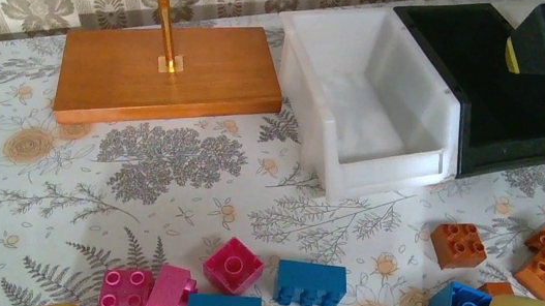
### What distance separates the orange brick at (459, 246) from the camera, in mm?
320

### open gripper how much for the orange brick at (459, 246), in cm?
3.8

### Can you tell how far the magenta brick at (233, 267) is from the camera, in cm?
29.6

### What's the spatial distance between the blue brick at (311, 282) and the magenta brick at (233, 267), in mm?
59

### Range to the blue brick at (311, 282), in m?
0.277

